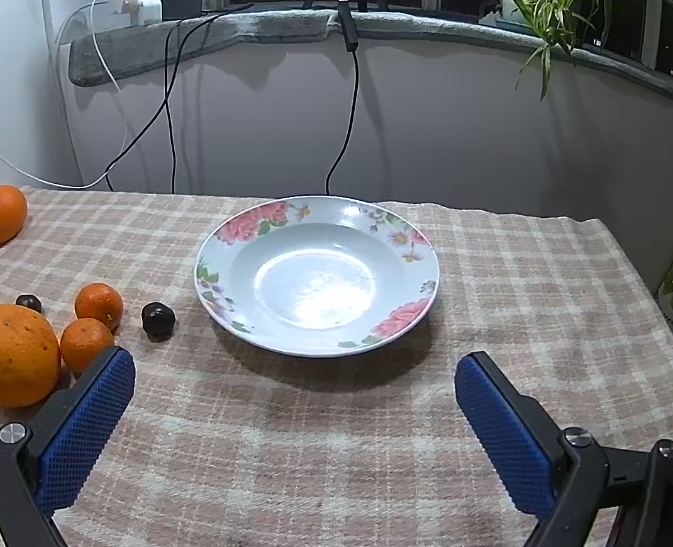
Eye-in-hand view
What's the depth of the spot at pixel (487,307) in this frame in millimetres?

289 mm.

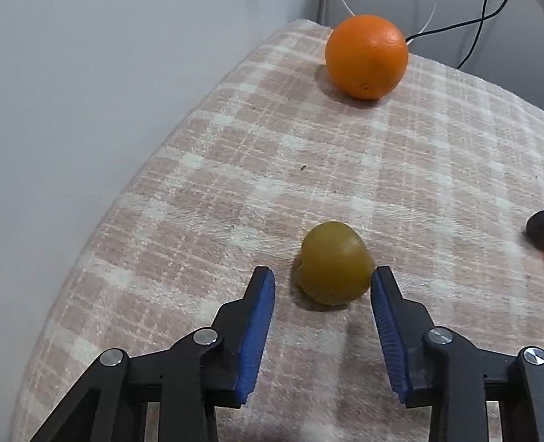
What's the depth of the spot at pixel (369,33) in this frame in millimetres?

188 mm.

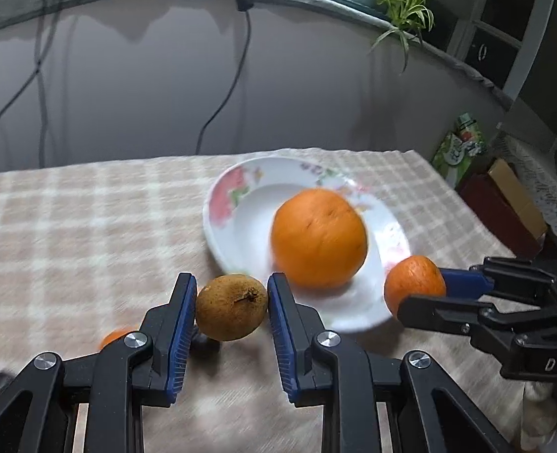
What's the depth of the spot at pixel (18,151) in this frame in millimetres?

320 mm.

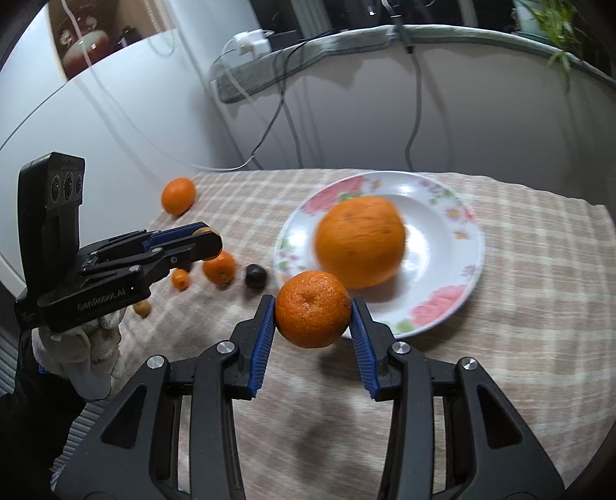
What's the depth of the spot at pixel (262,376) in this frame in millimetres?

78 mm.

